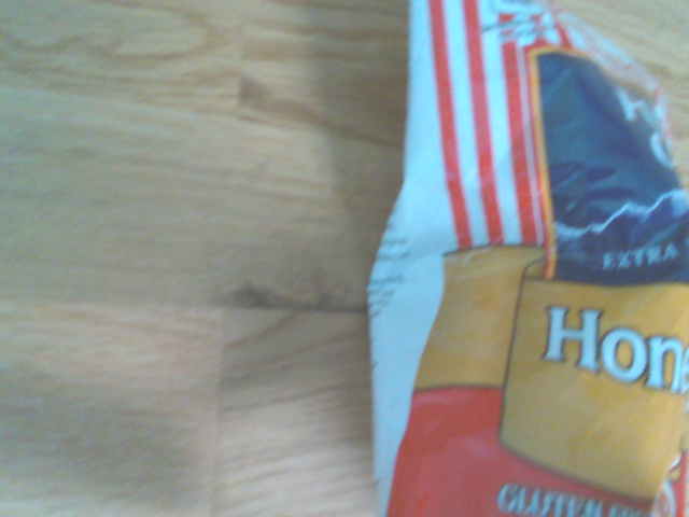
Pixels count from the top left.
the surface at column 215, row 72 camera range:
197 mm
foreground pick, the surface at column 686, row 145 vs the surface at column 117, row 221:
the surface at column 117, row 221
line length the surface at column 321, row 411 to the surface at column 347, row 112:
96 mm
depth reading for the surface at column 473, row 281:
172 mm
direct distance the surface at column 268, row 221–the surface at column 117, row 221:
43 mm
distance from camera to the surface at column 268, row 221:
197 mm
